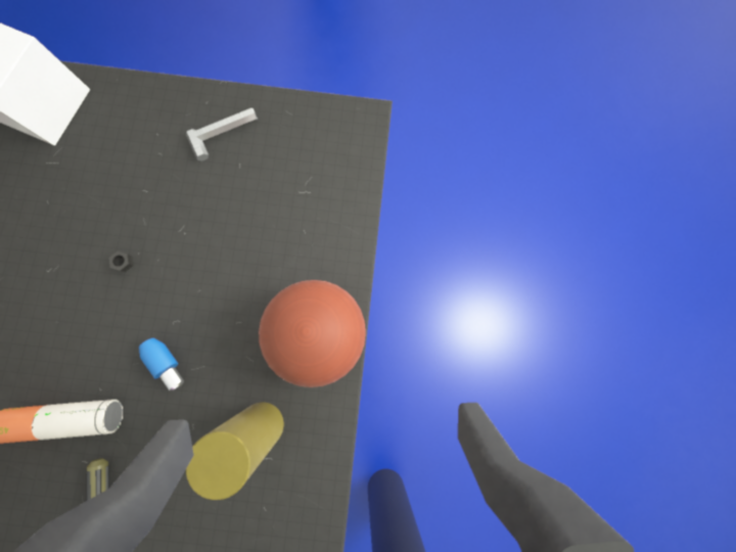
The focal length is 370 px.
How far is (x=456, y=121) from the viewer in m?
1.060

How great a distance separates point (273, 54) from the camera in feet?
3.530

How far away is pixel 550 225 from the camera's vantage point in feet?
3.336

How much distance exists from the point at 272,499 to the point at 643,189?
1.227 m

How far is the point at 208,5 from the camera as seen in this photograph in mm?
1096

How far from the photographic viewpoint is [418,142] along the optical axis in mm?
1045

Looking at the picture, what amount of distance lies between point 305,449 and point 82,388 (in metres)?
0.161

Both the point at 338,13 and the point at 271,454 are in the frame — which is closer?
the point at 271,454

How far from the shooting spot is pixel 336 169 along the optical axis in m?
0.288

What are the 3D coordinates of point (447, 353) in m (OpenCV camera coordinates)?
(0.205, 0.200, 0.951)

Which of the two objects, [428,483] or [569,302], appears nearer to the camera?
[428,483]

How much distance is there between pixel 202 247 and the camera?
0.901ft

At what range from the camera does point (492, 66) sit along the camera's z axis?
3.584 ft

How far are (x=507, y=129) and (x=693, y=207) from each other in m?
0.567

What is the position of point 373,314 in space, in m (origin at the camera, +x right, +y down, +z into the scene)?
(0.015, 0.100, 0.961)

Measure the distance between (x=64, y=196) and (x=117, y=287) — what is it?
0.083 m

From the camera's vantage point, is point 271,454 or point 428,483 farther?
point 428,483
